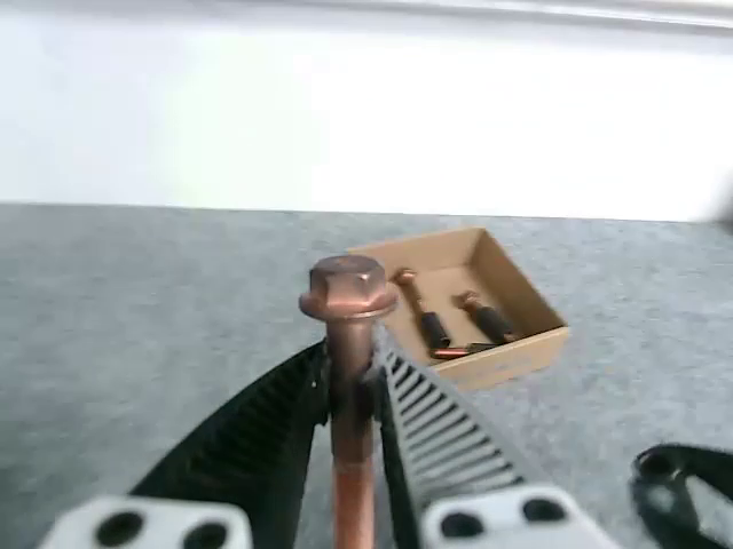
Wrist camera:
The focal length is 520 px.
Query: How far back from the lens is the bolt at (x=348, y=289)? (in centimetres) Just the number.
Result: 10.7
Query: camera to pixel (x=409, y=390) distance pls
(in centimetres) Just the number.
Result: 10.9
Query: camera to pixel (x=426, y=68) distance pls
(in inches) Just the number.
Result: 20.0
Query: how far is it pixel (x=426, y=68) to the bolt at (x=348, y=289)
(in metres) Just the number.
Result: 0.455
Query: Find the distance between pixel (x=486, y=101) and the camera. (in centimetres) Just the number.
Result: 53.6
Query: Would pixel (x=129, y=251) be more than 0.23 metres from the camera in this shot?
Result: yes
